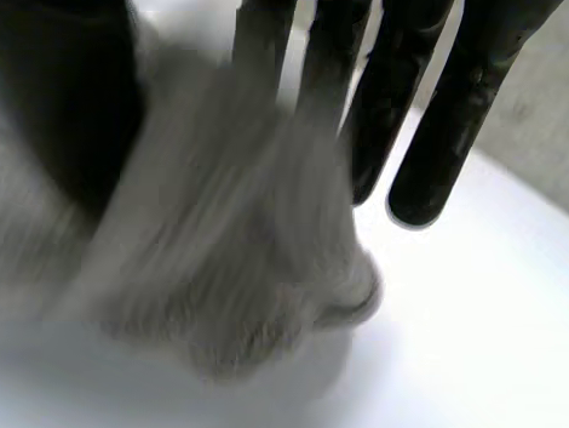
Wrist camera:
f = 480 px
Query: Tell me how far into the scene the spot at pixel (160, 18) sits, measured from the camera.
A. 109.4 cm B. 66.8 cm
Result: B
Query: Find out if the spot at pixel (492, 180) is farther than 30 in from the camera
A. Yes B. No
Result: B
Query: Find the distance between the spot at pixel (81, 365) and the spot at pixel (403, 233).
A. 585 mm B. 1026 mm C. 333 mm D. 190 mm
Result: C
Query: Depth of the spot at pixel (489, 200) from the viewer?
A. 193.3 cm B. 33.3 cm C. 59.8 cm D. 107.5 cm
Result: C
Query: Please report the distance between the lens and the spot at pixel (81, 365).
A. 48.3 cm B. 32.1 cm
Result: B
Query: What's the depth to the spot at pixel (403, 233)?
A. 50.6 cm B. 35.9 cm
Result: A
